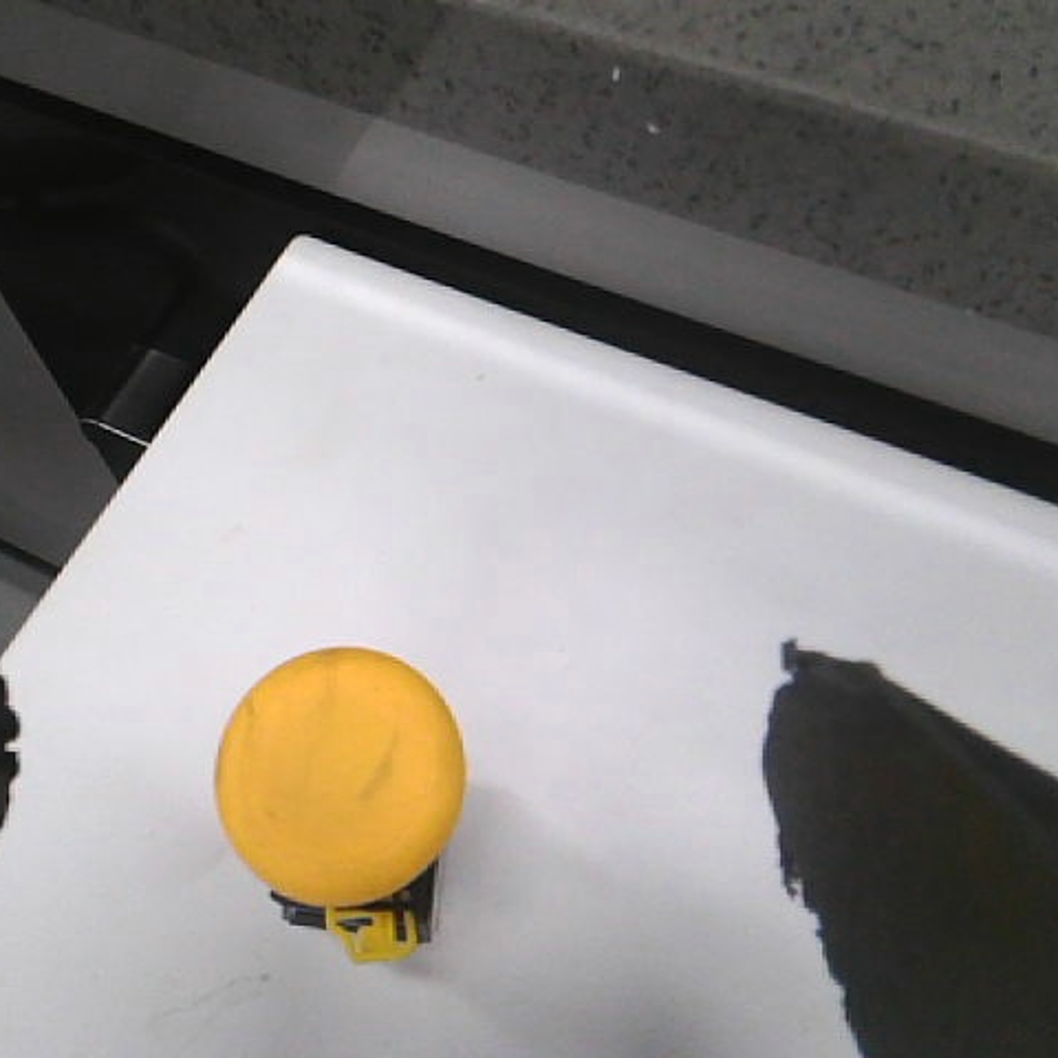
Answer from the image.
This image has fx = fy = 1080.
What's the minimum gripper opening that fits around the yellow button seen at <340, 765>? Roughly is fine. 4 centimeters
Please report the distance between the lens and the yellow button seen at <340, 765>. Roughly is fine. 16 centimeters
